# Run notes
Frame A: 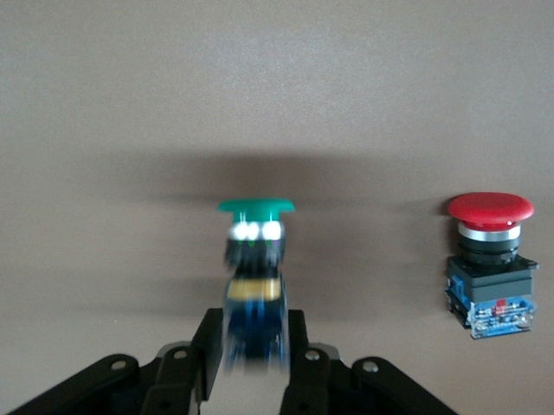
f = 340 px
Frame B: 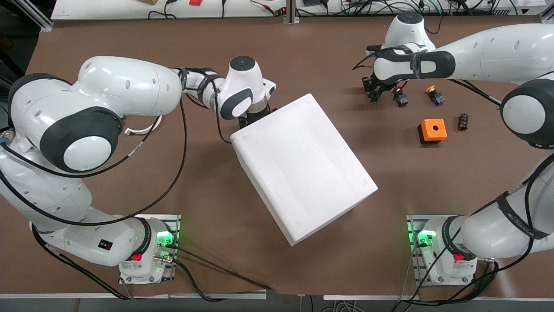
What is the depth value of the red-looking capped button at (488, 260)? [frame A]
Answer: 181 mm.
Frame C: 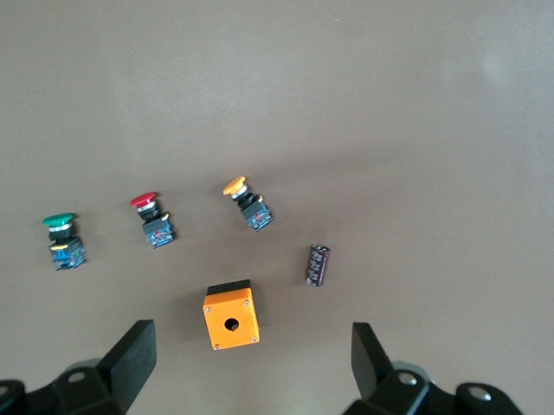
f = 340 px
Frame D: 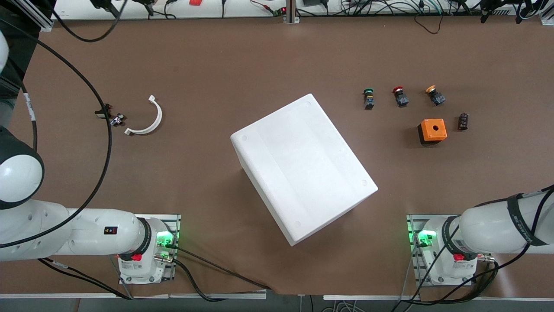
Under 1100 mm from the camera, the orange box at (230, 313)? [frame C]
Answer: Yes.
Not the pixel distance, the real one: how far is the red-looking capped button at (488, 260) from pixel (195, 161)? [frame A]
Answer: 172 mm.
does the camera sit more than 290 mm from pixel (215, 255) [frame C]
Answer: Yes.
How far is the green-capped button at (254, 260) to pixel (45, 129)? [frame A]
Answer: 143 mm.
